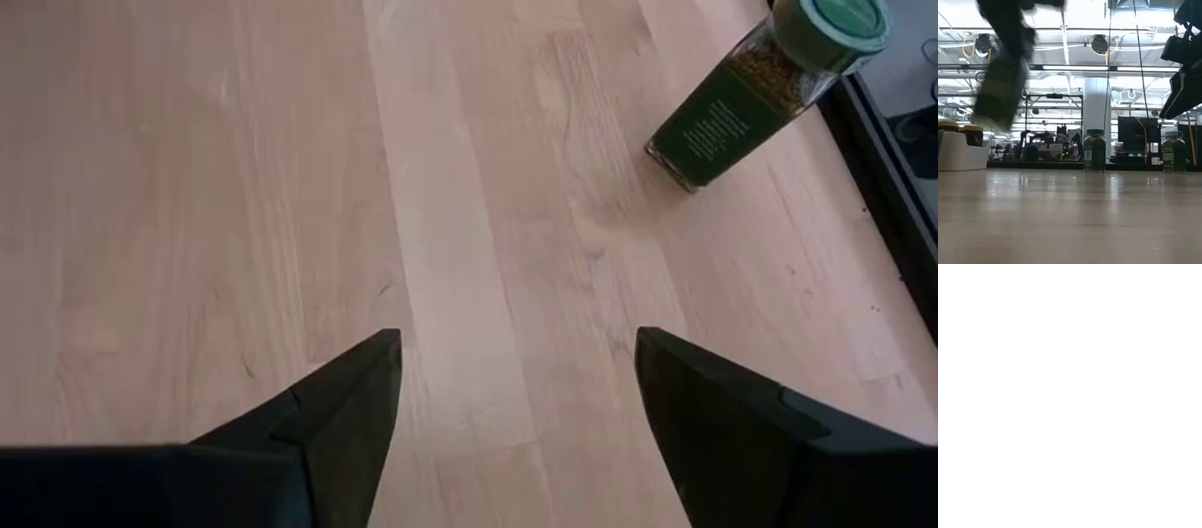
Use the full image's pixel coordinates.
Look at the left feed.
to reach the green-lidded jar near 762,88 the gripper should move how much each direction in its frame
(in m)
0.118 m to the right / 0.056 m up / 0.128 m forward.
